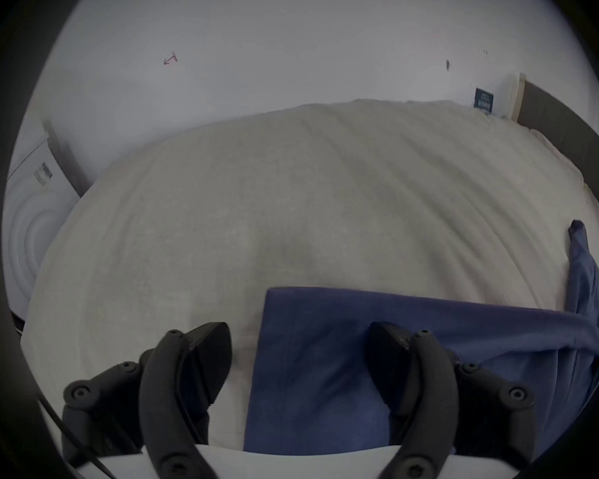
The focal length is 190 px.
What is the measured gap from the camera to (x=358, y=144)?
0.251 meters

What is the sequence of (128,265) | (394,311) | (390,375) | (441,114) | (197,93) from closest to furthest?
(390,375) → (394,311) → (128,265) → (441,114) → (197,93)

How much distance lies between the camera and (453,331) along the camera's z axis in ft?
0.305

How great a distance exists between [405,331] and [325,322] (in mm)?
47

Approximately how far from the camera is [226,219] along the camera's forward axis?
17.7 centimetres

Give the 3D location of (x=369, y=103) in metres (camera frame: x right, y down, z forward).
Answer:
(0.201, -0.390, 0.447)

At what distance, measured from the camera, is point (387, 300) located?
112 mm

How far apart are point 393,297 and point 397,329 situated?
0.094ft

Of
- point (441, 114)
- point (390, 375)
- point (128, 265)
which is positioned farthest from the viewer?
point (441, 114)

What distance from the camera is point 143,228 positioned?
18.9 centimetres

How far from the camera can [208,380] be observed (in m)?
0.066

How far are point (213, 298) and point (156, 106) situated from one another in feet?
2.279

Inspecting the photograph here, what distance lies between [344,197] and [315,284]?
0.303ft

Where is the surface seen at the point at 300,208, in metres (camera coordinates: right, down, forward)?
(0.000, -0.028, 0.174)

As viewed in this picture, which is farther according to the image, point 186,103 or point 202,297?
point 186,103

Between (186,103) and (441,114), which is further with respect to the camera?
(186,103)

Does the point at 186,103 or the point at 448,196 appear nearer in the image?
the point at 448,196

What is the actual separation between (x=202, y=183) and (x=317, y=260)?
188 millimetres

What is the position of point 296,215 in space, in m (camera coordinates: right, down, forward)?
(-0.002, -0.021, 0.170)

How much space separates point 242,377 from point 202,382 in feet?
0.149

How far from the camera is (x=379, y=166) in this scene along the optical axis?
0.686 ft

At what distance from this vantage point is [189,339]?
7.2cm

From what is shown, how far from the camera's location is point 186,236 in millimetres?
169
